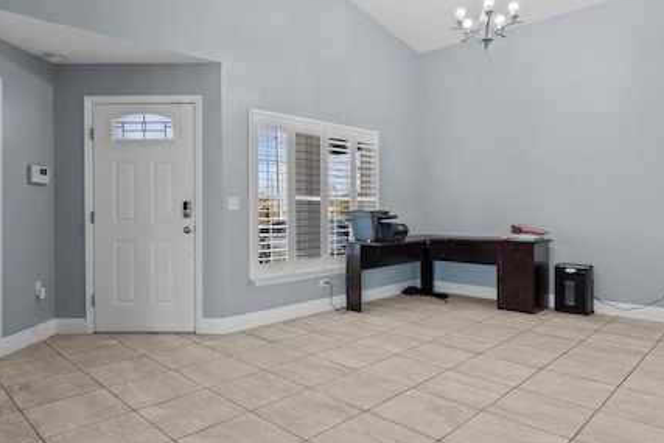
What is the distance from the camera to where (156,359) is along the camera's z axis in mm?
3444

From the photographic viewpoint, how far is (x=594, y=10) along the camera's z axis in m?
4.80

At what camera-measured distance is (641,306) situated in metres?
4.64

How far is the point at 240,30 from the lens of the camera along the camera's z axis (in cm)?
413

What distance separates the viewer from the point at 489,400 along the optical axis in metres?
2.74

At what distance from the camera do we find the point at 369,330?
428cm

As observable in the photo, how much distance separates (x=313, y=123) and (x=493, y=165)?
237 cm

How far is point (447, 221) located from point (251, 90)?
3.17 meters

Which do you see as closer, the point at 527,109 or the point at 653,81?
the point at 653,81

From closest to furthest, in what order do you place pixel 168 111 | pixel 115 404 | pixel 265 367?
pixel 115 404 → pixel 265 367 → pixel 168 111

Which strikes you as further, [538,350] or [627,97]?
[627,97]

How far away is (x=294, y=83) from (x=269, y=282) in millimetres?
2067

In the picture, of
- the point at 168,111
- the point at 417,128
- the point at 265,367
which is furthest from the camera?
the point at 417,128

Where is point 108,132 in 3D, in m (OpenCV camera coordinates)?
(-2.06, -0.82, 4.03)

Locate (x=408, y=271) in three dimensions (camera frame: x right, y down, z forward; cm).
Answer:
(103, 67, 615)

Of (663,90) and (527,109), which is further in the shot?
(527,109)

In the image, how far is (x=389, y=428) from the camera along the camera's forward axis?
7.86 feet

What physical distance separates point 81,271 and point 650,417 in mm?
4354

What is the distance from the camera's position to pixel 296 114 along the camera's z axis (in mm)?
4649

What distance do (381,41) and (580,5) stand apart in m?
2.22

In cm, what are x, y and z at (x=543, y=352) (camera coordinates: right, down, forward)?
(168, 103, 364)

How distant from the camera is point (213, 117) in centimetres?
405

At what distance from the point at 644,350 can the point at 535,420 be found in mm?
1826
